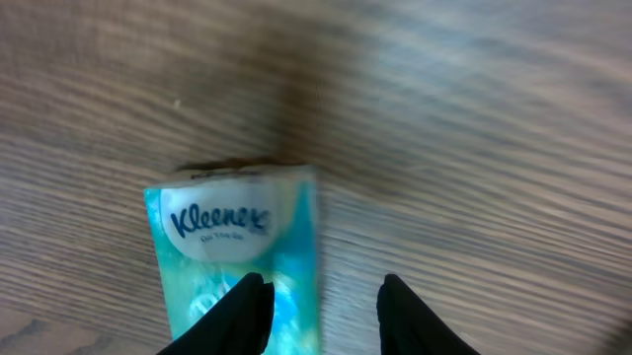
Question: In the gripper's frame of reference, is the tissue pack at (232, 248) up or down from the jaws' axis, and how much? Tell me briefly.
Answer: A correction of 0.3 inches up.

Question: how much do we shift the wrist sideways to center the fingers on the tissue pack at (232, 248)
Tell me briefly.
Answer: Around 1.0 inches left.

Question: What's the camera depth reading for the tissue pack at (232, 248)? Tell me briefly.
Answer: Maybe 4.0 inches.

